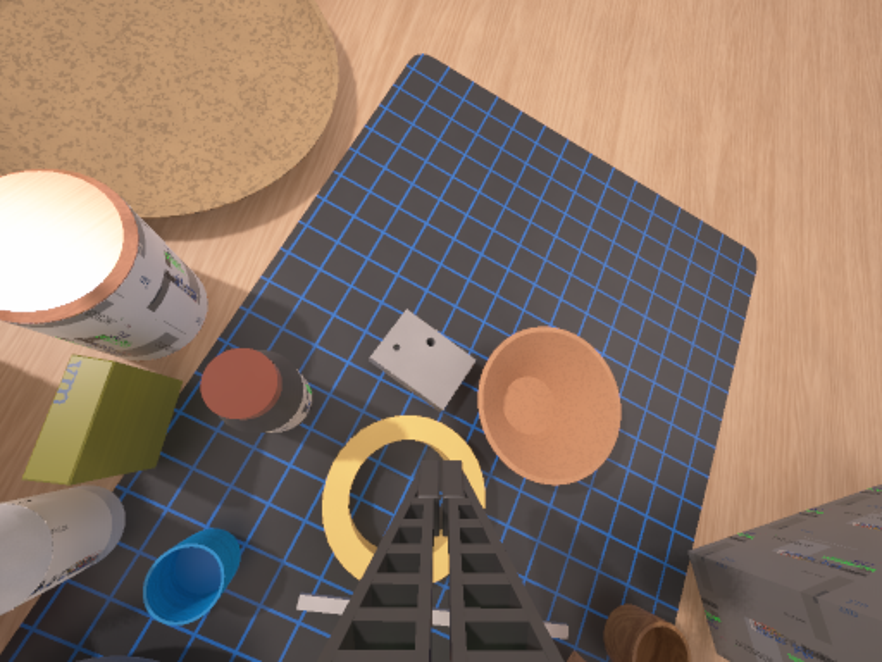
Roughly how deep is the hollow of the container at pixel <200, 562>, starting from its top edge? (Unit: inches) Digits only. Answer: 1.4
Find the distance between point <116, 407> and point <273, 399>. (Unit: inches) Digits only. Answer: 3.7
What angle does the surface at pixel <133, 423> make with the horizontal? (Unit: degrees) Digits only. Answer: 90
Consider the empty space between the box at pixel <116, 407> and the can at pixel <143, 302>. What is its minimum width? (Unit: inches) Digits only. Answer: 0.4
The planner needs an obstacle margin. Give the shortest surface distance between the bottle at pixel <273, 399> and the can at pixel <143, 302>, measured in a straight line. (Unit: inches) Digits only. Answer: 2.0
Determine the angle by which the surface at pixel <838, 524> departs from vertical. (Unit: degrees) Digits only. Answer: 0
